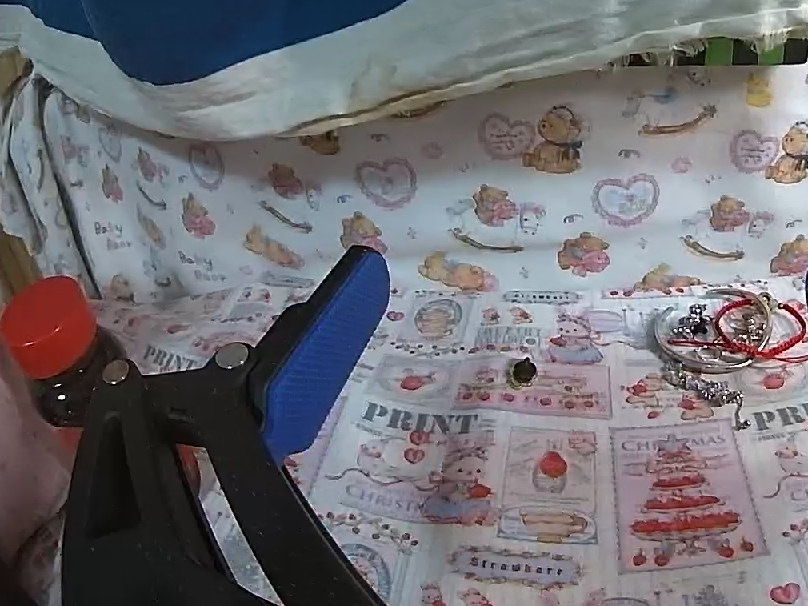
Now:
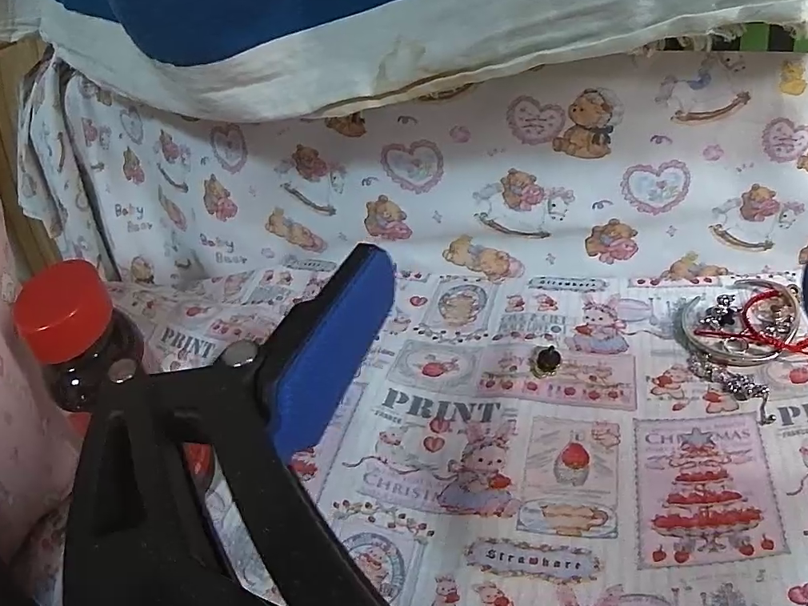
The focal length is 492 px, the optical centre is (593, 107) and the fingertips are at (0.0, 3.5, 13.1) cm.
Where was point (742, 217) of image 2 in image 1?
[712, 228]
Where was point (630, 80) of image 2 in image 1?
[598, 96]
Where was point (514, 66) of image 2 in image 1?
[484, 83]
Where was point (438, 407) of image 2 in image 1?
[417, 420]
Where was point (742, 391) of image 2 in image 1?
[716, 397]
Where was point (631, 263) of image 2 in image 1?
[603, 276]
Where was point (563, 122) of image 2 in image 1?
[533, 137]
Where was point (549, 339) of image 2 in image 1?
[524, 351]
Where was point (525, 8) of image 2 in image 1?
[494, 26]
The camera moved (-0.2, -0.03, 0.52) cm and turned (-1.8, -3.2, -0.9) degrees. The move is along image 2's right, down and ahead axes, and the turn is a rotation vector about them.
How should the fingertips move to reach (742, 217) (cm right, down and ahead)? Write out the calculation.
Match in image 1: (712, 228)
Lens distortion: small
Without the rotation = (712, 228) rotated by (1.8, 3.2, 0.9) degrees = (739, 215)
Disparity in x = 739 − 742 = -3 px, too small to triangulate
Estimated depth ≈ 26.8 cm
Right of the camera ≈ 8.5 cm
Down from the camera ≈ 6.3 cm
From the fingertips = (right, down, depth) − fingertips = (8.5, 6.3, 26.8) − (0.0, 3.5, 13.1) = (8.5, 2.8, 13.7) cm
Between the fingers? no
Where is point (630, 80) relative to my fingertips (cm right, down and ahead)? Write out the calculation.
Match in image 1: (598, 96)
Lens distortion: small
Without the rotation = (598, 96) rotated by (1.8, 3.2, 0.9) degrees = (626, 81)
Disparity in x = 626 − 630 = -4 px, too small to triangulate
Estimated depth ≈ 23.9 cm
Right of the camera = (x − centre x) × depth ÷ focal length = (630 − 593) × 23.9 ÷ 492 = 1.8 cm
Down from the camera = (y − centre y) × depth ÷ focal length = (80 − 107) × 23.9 ÷ 492 = -1.3 cm
From the fingertips = (right, down, depth) − fingertips = (1.8, -1.3, 23.9) − (0.0, 3.5, 13.1) = (1.8, -4.8, 10.8) cm
Between the fingers? no
